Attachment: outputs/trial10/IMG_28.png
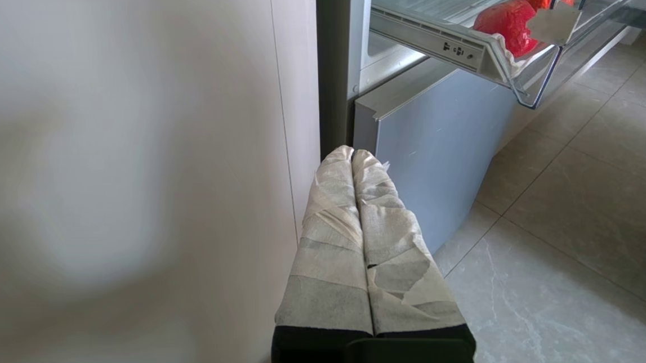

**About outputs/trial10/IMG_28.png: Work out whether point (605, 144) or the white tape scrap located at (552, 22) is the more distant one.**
point (605, 144)

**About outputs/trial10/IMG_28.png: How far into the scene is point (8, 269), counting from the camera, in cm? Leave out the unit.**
33.7

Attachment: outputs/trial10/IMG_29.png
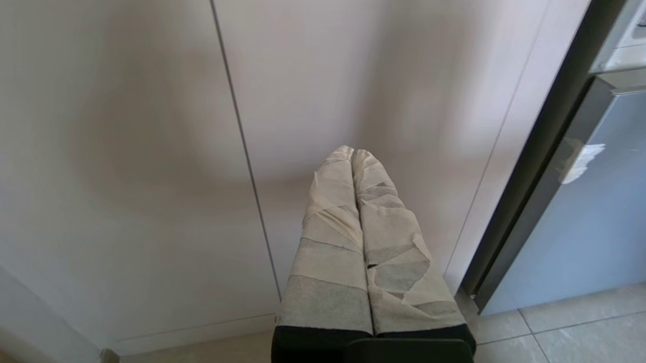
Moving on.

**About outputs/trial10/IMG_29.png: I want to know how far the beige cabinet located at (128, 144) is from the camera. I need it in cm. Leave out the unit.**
53.4

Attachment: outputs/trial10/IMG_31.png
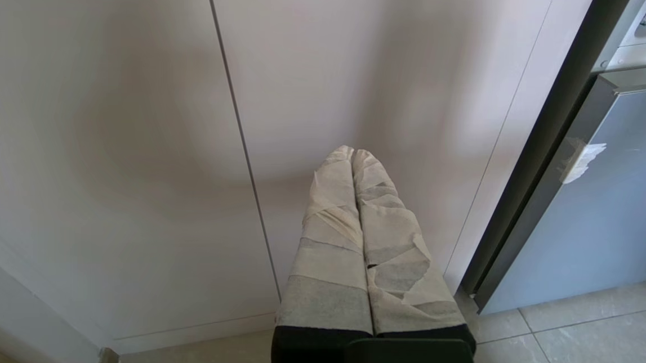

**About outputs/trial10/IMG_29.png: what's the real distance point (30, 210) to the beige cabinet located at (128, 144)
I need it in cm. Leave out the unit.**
21.1

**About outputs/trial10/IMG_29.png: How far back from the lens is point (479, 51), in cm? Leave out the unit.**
54.7

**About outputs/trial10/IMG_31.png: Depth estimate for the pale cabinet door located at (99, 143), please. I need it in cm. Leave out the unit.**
52.0

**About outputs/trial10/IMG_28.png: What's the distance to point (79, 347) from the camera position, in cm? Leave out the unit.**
45.1

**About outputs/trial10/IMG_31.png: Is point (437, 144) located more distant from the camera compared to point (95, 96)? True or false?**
true

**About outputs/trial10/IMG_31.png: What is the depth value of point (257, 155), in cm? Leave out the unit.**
60.0

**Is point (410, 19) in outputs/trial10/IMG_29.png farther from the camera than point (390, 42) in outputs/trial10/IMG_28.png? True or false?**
false

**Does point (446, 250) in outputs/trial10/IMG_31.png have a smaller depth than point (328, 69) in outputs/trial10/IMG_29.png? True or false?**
false

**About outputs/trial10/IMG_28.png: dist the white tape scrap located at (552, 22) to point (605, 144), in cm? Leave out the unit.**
177.7

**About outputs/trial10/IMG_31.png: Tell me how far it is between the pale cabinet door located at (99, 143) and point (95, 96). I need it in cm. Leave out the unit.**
7.8

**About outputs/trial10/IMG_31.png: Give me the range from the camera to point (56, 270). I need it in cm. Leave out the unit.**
69.0

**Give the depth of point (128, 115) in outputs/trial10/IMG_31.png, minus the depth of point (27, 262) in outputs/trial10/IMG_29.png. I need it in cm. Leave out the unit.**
-15.6

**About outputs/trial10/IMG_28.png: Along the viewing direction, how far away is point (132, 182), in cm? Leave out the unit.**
38.4

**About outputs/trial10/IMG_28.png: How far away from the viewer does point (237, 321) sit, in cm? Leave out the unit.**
71.0

